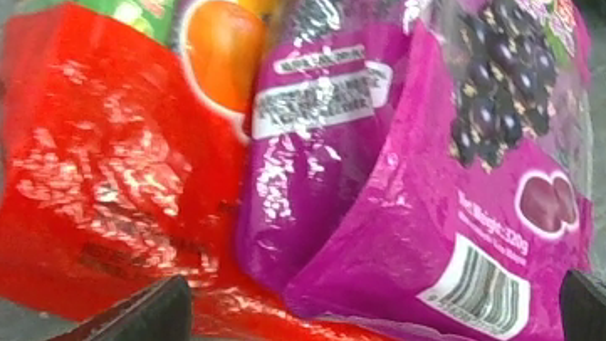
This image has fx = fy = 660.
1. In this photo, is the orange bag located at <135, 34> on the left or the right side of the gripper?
left
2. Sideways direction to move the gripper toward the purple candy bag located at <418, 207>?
right
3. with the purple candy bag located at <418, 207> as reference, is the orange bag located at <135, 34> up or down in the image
up
